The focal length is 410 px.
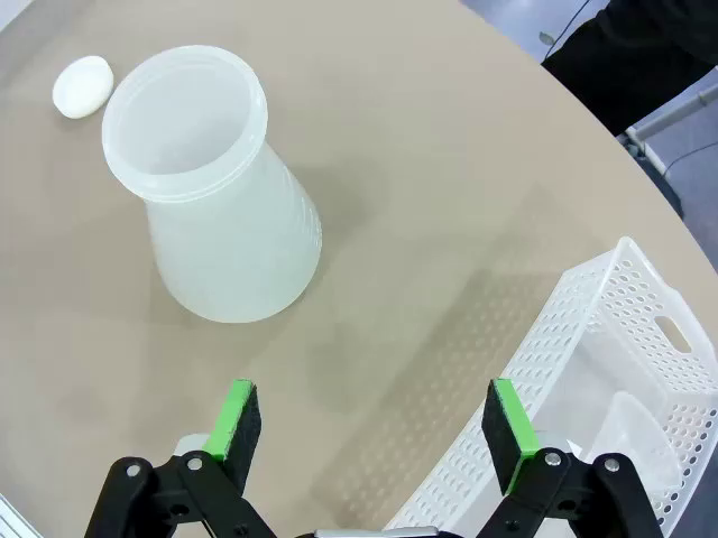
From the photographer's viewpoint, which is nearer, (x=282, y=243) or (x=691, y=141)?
(x=282, y=243)

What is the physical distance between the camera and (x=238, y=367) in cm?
25.1

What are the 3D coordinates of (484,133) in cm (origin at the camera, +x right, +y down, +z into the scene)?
(9.8, -11.2, 30.4)

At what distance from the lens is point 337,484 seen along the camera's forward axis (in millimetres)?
251

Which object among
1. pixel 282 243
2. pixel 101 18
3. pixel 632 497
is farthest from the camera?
pixel 101 18

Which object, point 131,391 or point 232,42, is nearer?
point 131,391

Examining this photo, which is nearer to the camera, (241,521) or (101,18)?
(241,521)

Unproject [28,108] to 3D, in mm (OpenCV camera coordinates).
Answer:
(-284, -141, 241)

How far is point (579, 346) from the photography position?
0.295 meters

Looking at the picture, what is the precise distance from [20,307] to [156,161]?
242 mm

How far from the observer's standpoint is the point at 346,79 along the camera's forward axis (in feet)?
0.949

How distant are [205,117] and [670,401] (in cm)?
43.9

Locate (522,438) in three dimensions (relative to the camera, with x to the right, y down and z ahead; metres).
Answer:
(0.048, 0.049, 0.109)

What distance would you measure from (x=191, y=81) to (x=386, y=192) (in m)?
0.195

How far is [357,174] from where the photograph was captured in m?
0.281

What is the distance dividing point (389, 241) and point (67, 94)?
287 millimetres

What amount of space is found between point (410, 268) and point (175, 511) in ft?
0.709

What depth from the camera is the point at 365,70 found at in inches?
11.55

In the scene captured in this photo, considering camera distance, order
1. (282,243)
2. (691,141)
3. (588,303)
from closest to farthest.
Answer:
(282,243) → (588,303) → (691,141)

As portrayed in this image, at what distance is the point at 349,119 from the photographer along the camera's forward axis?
285 millimetres

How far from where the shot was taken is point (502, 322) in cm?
28.6

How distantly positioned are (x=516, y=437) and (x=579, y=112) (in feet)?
1.109

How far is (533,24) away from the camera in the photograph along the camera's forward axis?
125.8cm
